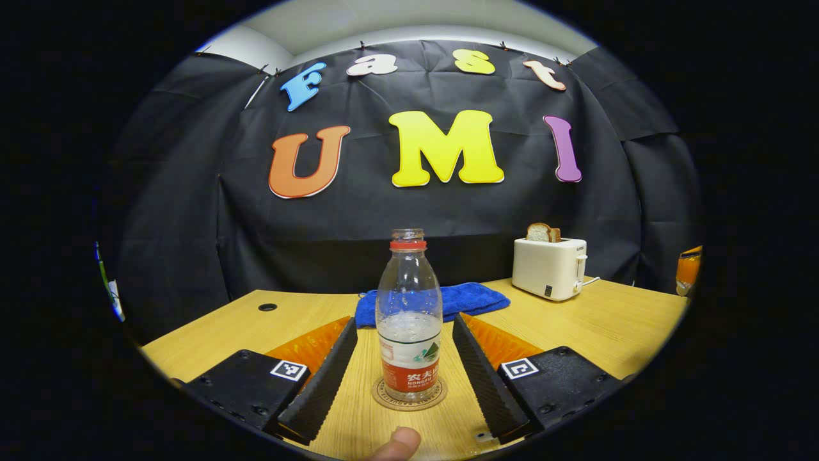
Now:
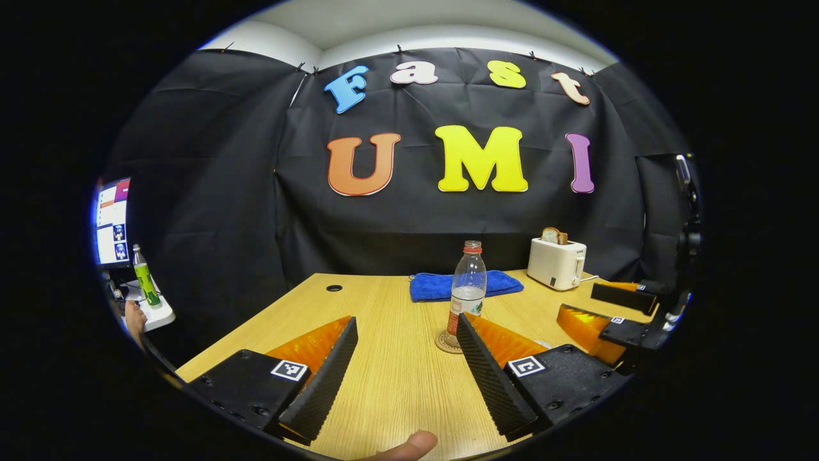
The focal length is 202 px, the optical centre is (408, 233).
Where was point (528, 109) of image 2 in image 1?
[498, 95]
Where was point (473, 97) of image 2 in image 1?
[435, 83]
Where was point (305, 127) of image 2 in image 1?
[255, 128]
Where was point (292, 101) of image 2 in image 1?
[248, 103]
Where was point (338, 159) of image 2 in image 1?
[281, 158]
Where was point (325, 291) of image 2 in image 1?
[256, 311]
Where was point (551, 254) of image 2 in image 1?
[544, 255]
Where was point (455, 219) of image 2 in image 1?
[416, 221]
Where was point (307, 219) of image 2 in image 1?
[248, 227]
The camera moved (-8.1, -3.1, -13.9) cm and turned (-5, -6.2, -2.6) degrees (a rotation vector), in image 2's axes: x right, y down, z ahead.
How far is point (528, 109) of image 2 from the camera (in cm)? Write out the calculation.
Match in image 1: (498, 95)
Lens distortion: too large to triangulate
Depth ≈ 57.0 cm
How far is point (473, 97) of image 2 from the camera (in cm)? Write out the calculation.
Match in image 1: (435, 83)
Lens distortion: too large to triangulate
Depth ≈ 61.3 cm
